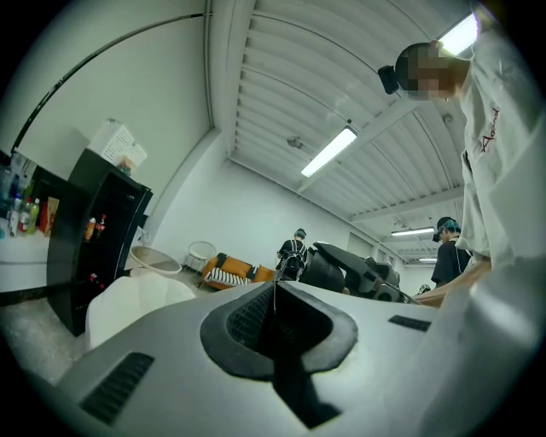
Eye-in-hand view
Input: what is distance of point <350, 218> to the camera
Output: Around 3.58 m.
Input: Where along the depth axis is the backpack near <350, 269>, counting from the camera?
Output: Around 0.17 m.
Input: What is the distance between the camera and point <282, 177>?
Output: Around 3.20 m.
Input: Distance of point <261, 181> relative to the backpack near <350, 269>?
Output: Around 3.22 m.
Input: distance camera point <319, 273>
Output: Around 0.16 m.
